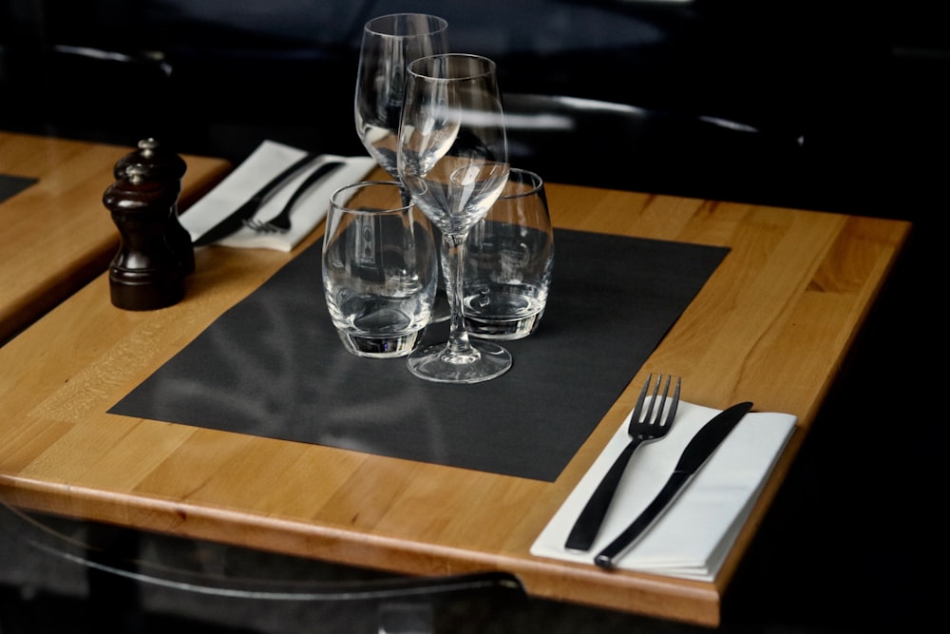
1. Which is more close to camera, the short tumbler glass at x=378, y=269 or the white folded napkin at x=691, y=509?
The white folded napkin.
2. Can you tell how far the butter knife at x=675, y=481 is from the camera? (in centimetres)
107.7 centimetres.
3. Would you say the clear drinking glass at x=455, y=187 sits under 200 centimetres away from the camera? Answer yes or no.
Yes.
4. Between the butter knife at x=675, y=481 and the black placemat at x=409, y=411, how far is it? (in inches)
7.1 inches.
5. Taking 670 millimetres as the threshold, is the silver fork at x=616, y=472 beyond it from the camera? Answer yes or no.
Yes.
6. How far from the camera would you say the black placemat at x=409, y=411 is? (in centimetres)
116.7 centimetres.
